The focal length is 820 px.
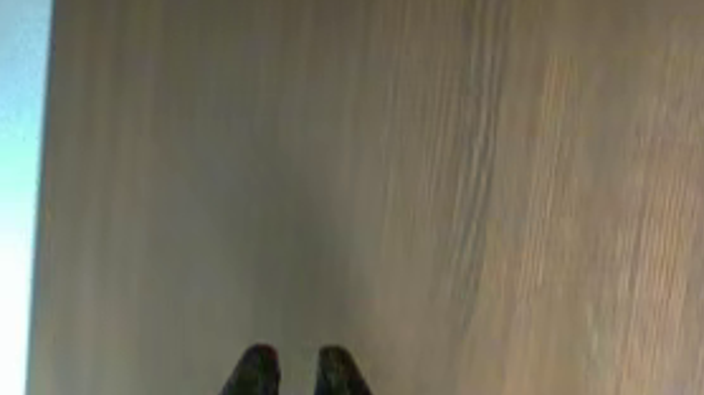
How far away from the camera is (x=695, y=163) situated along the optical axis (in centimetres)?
38.0

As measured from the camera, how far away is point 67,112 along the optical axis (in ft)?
2.186

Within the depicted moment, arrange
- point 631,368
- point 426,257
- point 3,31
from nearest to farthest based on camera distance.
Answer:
point 631,368 → point 426,257 → point 3,31

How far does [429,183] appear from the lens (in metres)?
0.463

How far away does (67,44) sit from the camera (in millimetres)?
662

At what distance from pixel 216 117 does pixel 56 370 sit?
11.17 inches

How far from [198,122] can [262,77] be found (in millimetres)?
67

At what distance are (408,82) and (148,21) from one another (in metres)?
0.237

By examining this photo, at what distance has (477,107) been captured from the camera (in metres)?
0.442

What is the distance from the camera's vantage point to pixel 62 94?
670 mm

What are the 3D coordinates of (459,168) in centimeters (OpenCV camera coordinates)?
(5.7, -1.7, 45.1)

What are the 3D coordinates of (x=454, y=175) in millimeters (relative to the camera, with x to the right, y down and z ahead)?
(55, -13, 454)

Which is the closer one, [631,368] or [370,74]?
[631,368]

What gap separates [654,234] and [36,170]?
1.680 feet

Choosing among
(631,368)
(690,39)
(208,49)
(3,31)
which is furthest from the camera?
(3,31)

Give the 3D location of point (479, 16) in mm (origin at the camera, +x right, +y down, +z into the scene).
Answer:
(68, -97, 437)

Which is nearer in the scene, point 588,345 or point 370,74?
point 588,345

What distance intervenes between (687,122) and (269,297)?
0.277 m

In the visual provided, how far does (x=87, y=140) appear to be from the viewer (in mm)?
651

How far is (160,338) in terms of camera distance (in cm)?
60.7

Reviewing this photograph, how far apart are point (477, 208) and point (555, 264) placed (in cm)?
5.0

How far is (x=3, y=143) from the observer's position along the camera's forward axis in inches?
26.15

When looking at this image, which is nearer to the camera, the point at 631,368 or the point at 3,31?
the point at 631,368
